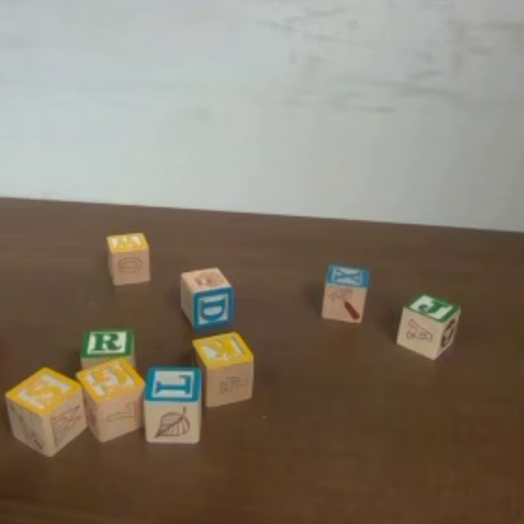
[INFO] the blue-faced cube at (174,383) physical width (centimeters): 3.0
[INFO] depth reading for the yellow block at (45,390) (centimeters): 33.2
